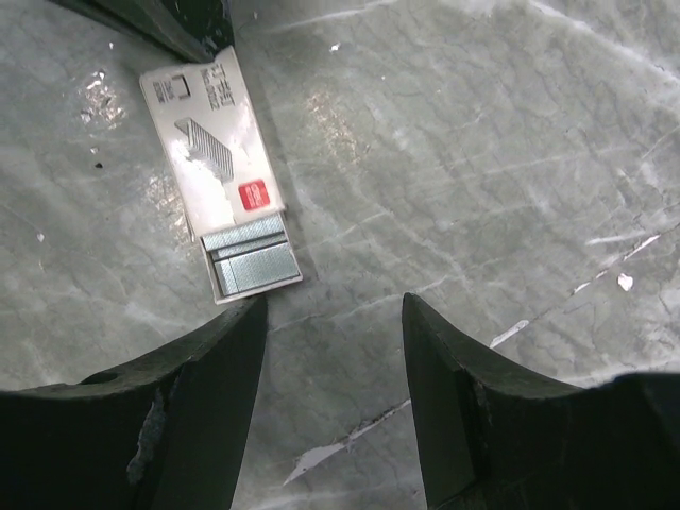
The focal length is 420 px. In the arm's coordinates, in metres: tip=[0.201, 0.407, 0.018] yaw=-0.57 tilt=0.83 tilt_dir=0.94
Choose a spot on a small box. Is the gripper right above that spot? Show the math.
Small box: pixel (199, 101)
Where the gripper would land: (332, 302)
Error right in the image ~ -0.045 m
Error up in the image ~ 0.070 m
Image right, in the arm's axes = (cos(yaw), sin(yaw)) = (cos(-0.57), sin(-0.57)) = (0.842, -0.540)
Image up, in the arm's axes = (-sin(yaw), cos(yaw)) = (0.540, 0.842)
Move = error right * image right + error up * image up = -0.045 * (0.842, -0.540) + 0.070 * (0.540, 0.842) = (0.000, 0.083) m
New position = tip + move = (0.201, 0.407) + (0.000, 0.083) = (0.201, 0.490) m
Length of the move = sqrt(0.000**2 + 0.083**2) = 0.083 m
Lined up (within 0.02 m)? 0.083 >= 0.02, so no
